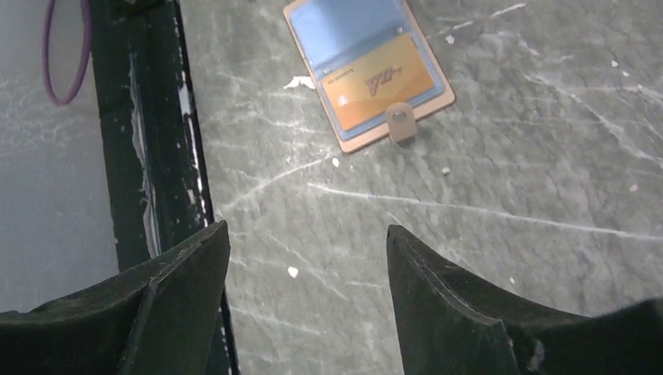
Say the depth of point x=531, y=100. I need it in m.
Maybe 0.319 meters.

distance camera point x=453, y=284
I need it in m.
The depth is 0.089 meters.

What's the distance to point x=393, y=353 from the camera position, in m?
It's 0.336 meters away.

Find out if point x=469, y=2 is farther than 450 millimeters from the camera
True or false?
false

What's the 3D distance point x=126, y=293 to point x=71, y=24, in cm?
approx 53.1 centimeters

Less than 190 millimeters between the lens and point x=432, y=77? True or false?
false

